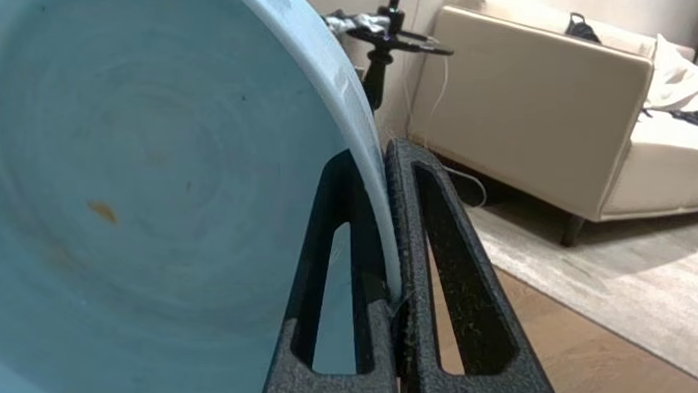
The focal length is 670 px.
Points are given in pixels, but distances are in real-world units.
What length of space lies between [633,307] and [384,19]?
1061 mm

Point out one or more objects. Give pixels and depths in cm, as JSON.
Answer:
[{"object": "beige sofa", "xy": [594, 125], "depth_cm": 204.9}]

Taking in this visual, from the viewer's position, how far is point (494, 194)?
2495 millimetres

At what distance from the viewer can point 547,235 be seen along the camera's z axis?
7.264 feet

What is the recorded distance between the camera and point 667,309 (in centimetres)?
186.9

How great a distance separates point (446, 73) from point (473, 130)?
0.24m

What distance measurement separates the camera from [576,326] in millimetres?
1655

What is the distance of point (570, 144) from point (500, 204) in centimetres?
39.1

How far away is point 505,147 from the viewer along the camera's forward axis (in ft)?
7.55

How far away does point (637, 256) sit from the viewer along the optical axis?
222.0cm

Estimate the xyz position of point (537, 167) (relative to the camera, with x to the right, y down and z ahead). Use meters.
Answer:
(0.617, -0.094, 2.211)

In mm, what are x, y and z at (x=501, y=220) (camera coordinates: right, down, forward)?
(507, 81, 2250)

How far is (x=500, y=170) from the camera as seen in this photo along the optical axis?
232.0 centimetres

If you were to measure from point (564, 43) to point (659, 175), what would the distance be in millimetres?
544

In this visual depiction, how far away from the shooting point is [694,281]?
6.999 feet
